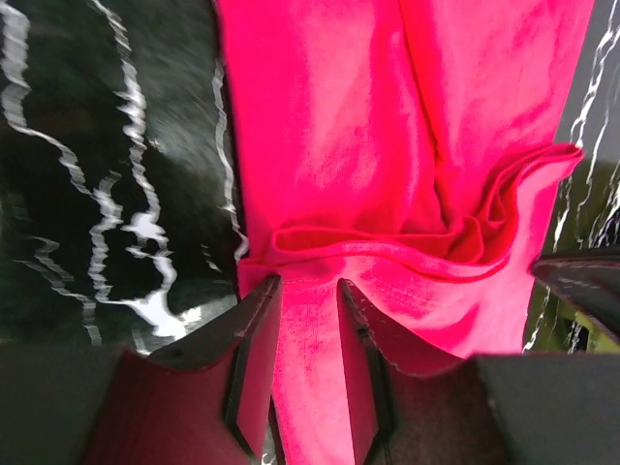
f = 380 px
| camera-to-shirt at [387, 126] distance | 15.5 cm |
| point [368, 159] distance to camera | 15.6 cm |
| proximity winner point [450, 206] vs point [408, 109] | point [408, 109] |
| point [574, 48] depth (from camera) | 20.6 cm |
| estimated depth of point [566, 33] | 19.7 cm |
| point [51, 106] distance from viewpoint | 9.7 cm |
| depth to point [248, 384] | 8.9 cm |
| point [450, 206] ↔ the shirt at [387, 126] distance | 5.9 cm |
